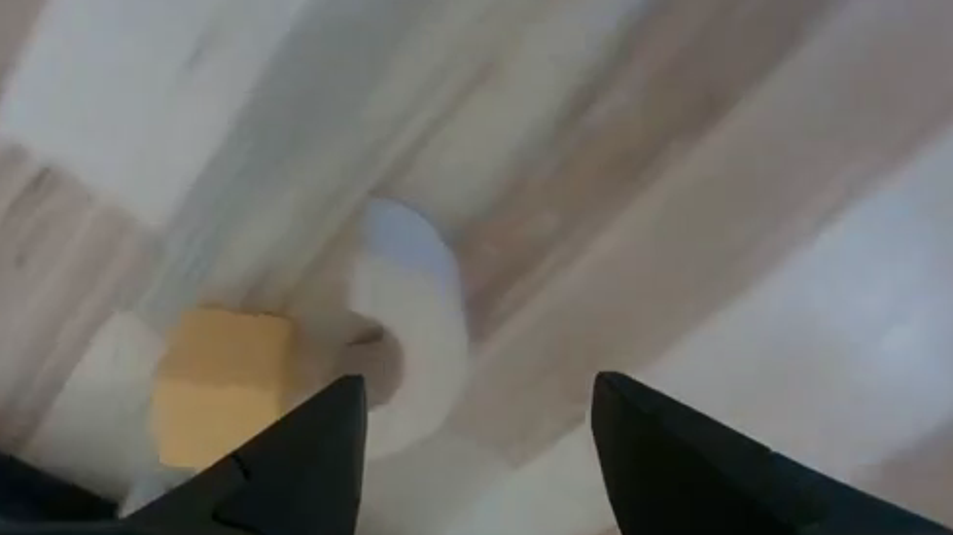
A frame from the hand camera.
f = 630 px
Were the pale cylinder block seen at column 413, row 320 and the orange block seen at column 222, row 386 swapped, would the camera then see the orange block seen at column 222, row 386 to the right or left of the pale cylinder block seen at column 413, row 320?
right
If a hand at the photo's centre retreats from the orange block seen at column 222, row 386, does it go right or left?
right
